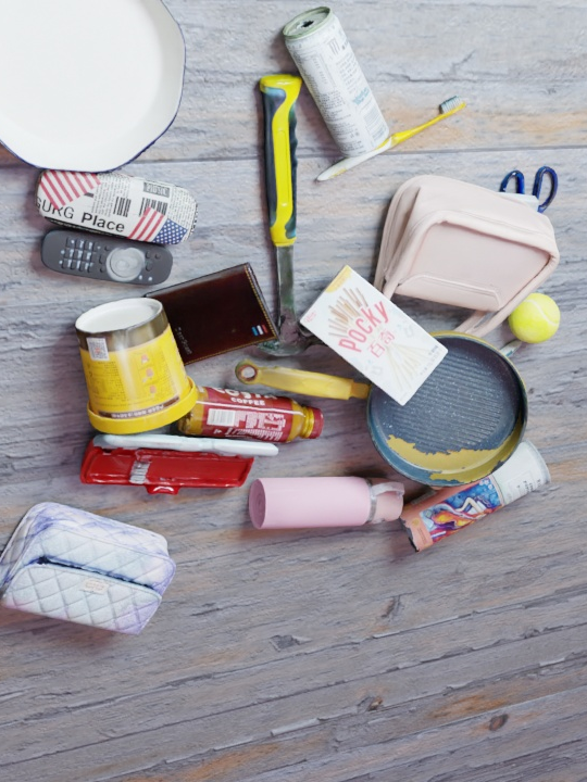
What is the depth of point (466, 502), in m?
1.365
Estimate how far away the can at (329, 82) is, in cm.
103.3
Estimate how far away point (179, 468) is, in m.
1.130
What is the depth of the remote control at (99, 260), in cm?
104.7
